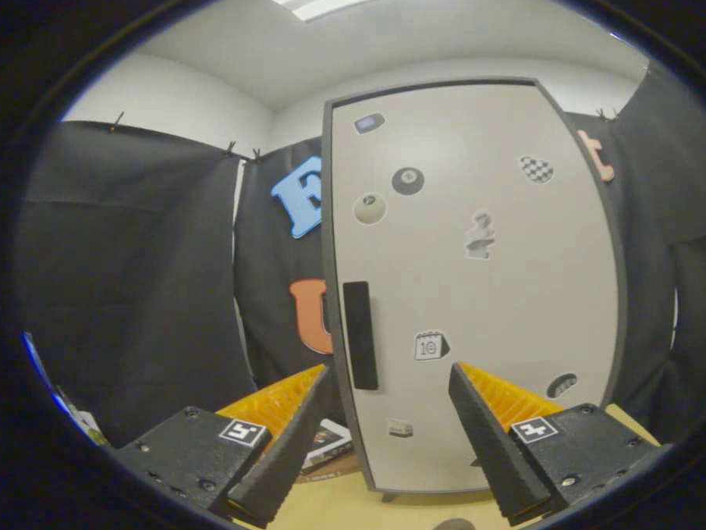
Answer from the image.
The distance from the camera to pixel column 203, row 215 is 1028 mm.
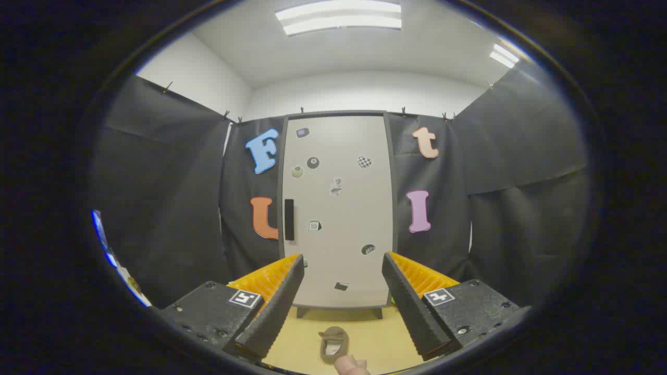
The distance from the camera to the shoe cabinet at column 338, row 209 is 541 mm.
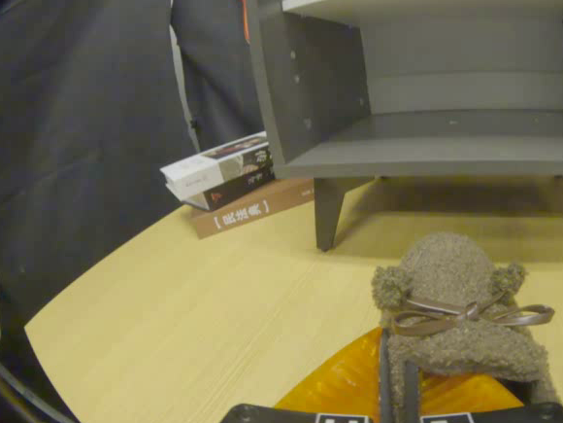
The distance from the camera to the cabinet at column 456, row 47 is 353 mm.
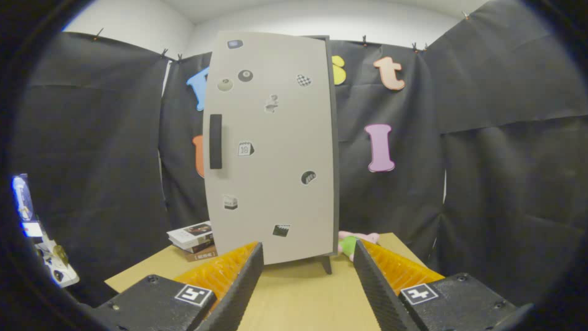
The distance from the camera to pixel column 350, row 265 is 684 mm.
